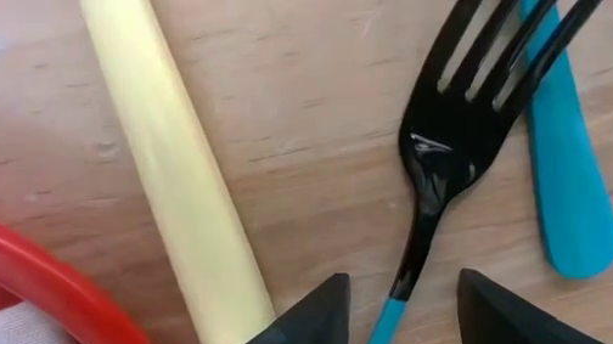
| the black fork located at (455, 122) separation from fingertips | 4.7 cm |
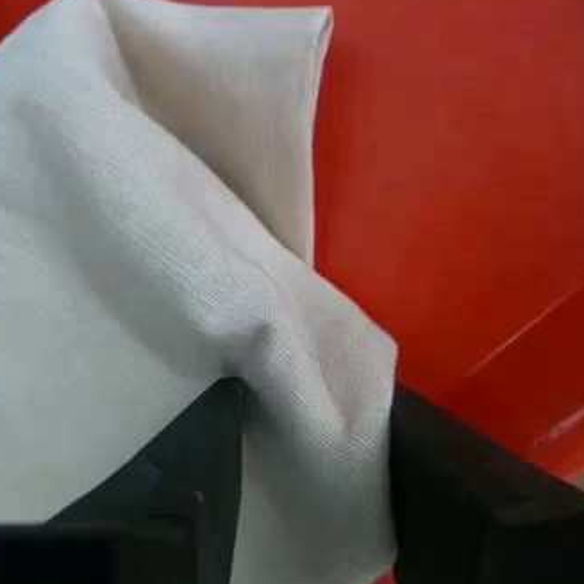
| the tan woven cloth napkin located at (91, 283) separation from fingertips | 5.3 cm |
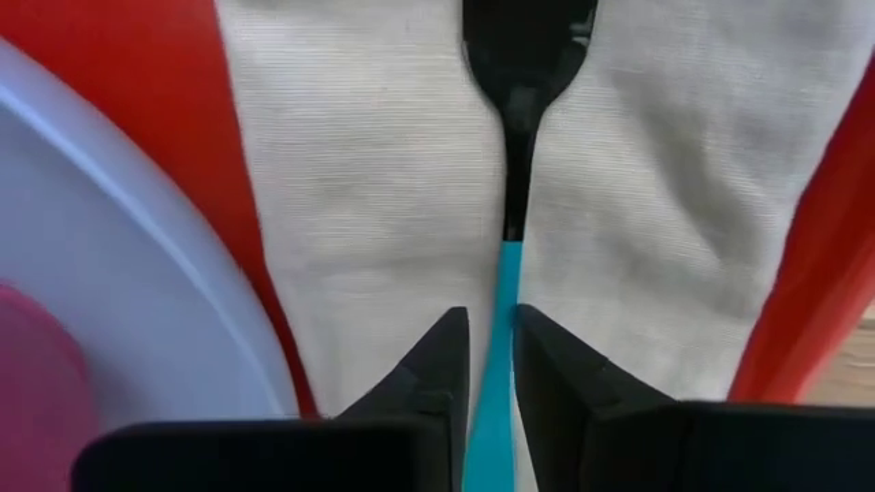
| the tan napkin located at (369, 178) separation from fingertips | 4.5 cm |
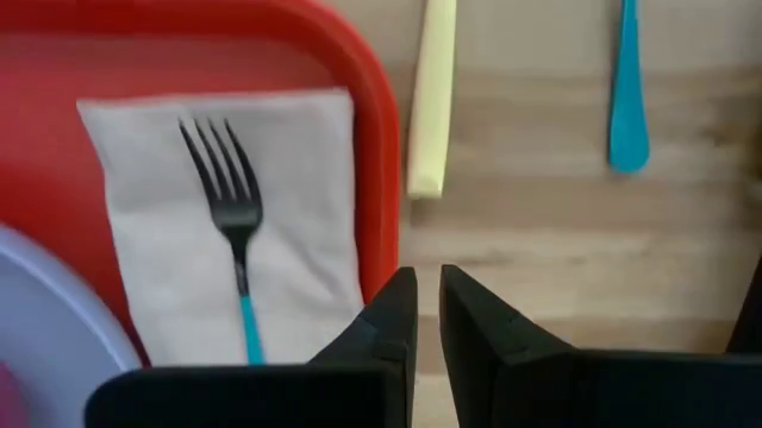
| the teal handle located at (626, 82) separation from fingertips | 15.8 cm |
